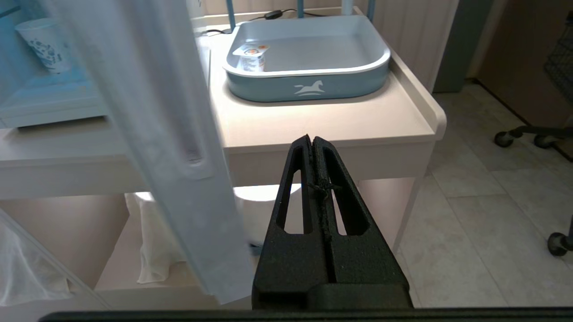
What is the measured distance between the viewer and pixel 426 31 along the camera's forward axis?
101.2 centimetres

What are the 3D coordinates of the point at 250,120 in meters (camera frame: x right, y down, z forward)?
(-0.065, -0.074, 0.514)

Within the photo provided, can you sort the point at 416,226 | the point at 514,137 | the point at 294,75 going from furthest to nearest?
the point at 514,137, the point at 416,226, the point at 294,75

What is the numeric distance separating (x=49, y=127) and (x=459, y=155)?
1.81 metres

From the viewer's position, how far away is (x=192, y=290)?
2.712ft

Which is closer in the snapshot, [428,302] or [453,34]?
[428,302]

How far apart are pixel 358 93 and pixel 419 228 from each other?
103.4 centimetres

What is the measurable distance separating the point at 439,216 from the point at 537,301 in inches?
18.11

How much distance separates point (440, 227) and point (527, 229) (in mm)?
400

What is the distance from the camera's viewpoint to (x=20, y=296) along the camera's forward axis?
2.667ft

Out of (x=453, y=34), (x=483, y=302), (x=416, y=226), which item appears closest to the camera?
(x=483, y=302)

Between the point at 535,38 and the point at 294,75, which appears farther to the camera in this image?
the point at 535,38

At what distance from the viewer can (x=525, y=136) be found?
1.75m

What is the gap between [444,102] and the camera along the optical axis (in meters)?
1.99

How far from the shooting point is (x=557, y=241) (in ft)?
4.04

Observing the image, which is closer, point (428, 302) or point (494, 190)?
point (428, 302)

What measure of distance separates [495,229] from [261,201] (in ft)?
4.03

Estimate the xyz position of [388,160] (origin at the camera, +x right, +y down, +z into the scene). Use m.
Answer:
(0.173, -0.002, 0.490)

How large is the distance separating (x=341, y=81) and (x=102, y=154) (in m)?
0.42

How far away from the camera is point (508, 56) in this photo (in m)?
1.96

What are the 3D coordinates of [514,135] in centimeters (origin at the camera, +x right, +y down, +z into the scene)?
(130.3, -15.4, 163.8)

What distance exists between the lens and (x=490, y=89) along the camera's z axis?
7.007 feet

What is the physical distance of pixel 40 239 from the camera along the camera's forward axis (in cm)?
66.3
